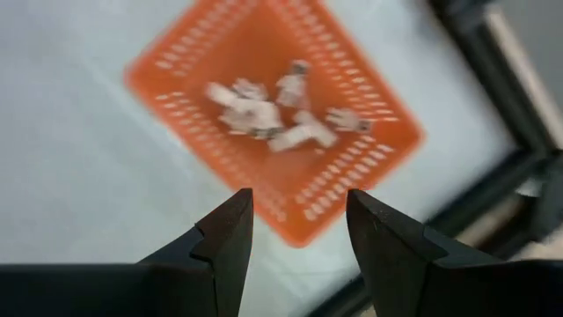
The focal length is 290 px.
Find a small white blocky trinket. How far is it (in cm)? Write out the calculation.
Location: (292, 83)
Edges: (292, 62), (292, 106)
Span in pixels = 106 - 62 = 44 px
Physical span ≈ 3.2 cm
Distance = focal length * physical span / span in pixels = 290 * 3.2 / 44 = 21.1 cm
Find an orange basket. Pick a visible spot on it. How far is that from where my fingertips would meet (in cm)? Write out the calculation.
Where the fingertips would meet: pixel (308, 205), depth ≈ 10.9 cm
Orange basket: pixel (235, 39), depth ≈ 20.9 cm
Forward = object depth - fingertip depth = 20.9 - 10.9 = 10.0 cm
Right of the fingertips ≈ -4.4 cm
Down from the fingertips ≈ -10.5 cm
Distance = sqrt(forward^2 + right^2 + down^2) = sqrt(10.0^2 + (-4.4)^2 + (-10.5)^2) = 15.2 cm
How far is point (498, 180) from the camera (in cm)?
24.2
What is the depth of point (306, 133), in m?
0.211
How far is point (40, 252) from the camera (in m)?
0.230
